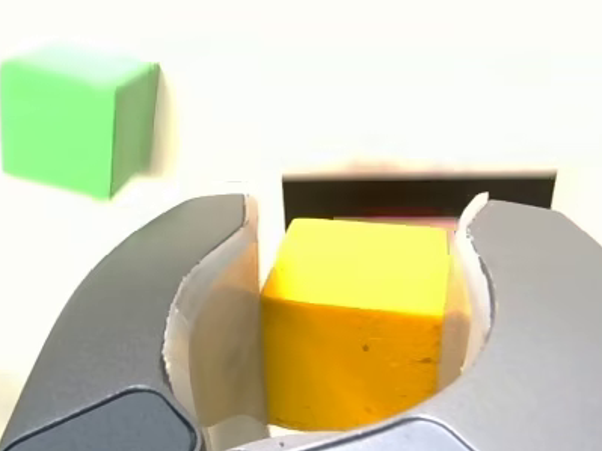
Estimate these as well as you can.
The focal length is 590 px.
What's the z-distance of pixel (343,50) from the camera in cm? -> 20.3 centimeters
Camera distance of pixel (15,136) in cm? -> 18.6 centimeters
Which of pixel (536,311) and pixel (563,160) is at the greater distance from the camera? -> Pixel (563,160)
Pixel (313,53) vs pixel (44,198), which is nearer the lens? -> Pixel (313,53)
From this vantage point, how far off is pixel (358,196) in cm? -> 22.6 centimeters
